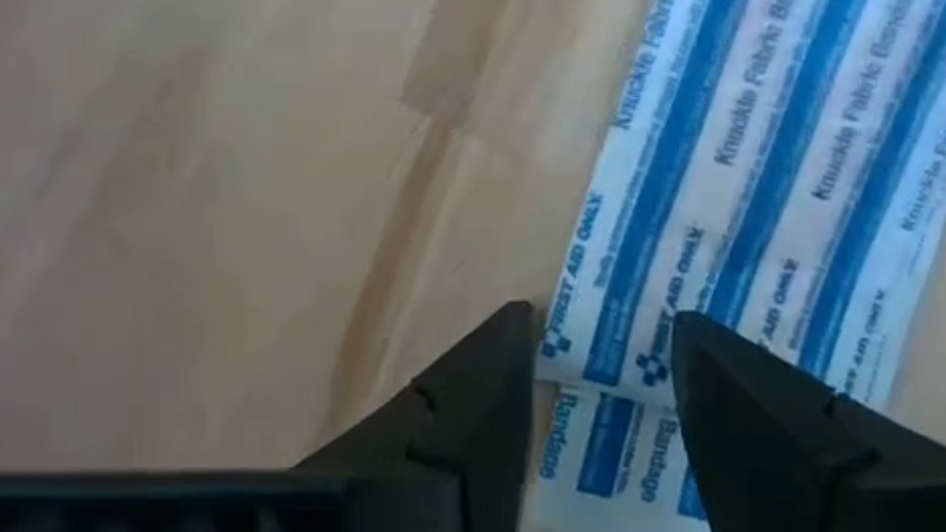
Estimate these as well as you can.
left/right distance from the fingertips to the bandage packet at [781, 166]
Report lengths in millimeters. A rough figure will do. Just the number. Positive means left. Answer: -32
Quick check: fingertips to the bandage packet at [781, 166], along the approach axis, how far? Report lengths in millimeters. A rough figure will do. Just the number. Answer: 14
which way in the cam pic up or down so the jaws face the bandage packet at [781, 166] Answer: up
